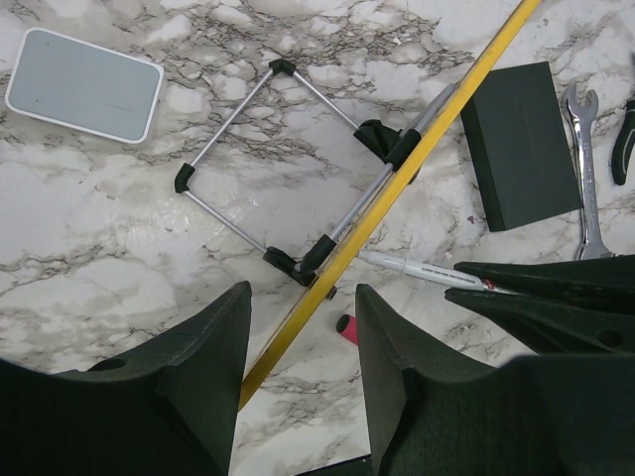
Please tell me the depth of the wrench near (582,114) as seen from the camera. Use inches. 16.9 inches.
Which direction, left or right, aligns the end effector with the wrench near (582,114)? Right.
